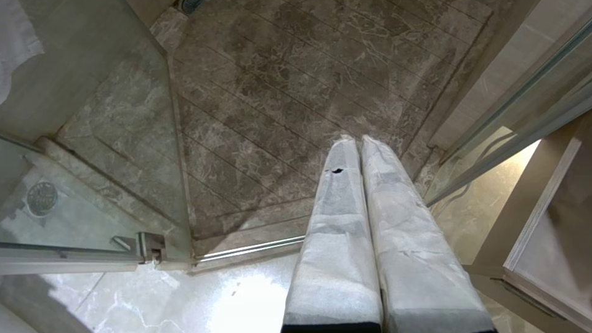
From the viewpoint of this photo, the spot at pixel (325,92) is 39.6 inches away.
Along the camera's viewing axis, the spot at pixel (405,141) is 38.2 inches out.
Between the spot at pixel (412,2) and the spot at pixel (239,322), the object deeper in the scene is the spot at pixel (412,2).
In camera coordinates, the spot at pixel (389,40) has a depth of 40.8 inches.
Taking depth into account, the spot at pixel (339,109) and the spot at pixel (239,322) are 21.7 inches apart.
A string stretched from the spot at pixel (389,40) to the spot at pixel (257,7) would measure 14.1 inches.
From where the picture was taken, the spot at pixel (257,7) is about 42.4 inches away.
Measured in 3D, the distance from the spot at pixel (412,2) to the spot at pixel (405,141) is 15.4 inches.
